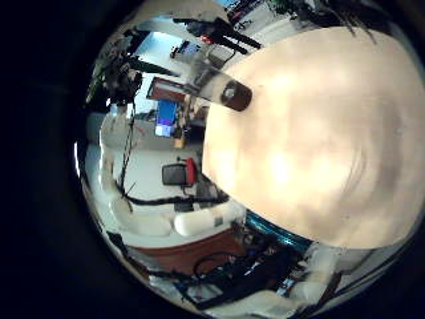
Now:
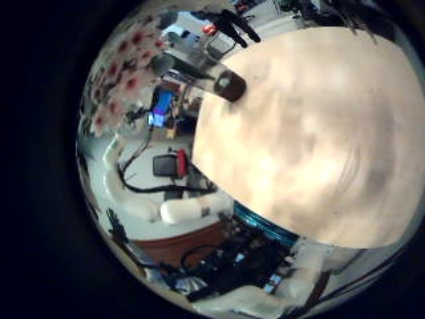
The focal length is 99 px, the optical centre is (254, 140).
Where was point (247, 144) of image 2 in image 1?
[257, 153]
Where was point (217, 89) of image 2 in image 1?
[223, 100]
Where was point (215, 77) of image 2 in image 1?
[221, 88]
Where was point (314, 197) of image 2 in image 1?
[326, 202]
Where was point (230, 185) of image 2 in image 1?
[242, 195]
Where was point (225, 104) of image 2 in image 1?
[232, 114]
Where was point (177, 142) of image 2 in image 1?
[185, 151]
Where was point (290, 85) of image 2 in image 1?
[295, 92]
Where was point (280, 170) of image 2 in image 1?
[292, 178]
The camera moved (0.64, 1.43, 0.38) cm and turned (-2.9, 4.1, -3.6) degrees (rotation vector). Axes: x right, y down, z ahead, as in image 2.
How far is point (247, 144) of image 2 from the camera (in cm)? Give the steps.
In image 1: (257, 153)
Lens distortion: small
Without the rotation = (257, 153) rotated by (2.9, -4.1, 3.6) degrees = (249, 148)
Shift in y = 148 - 144 = 4 px, too small to triangulate
Estimated depth: about 35.3 cm
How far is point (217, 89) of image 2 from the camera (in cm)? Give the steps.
In image 1: (223, 100)
Lens distortion: too large to triangulate
Estimated depth: about 32.3 cm
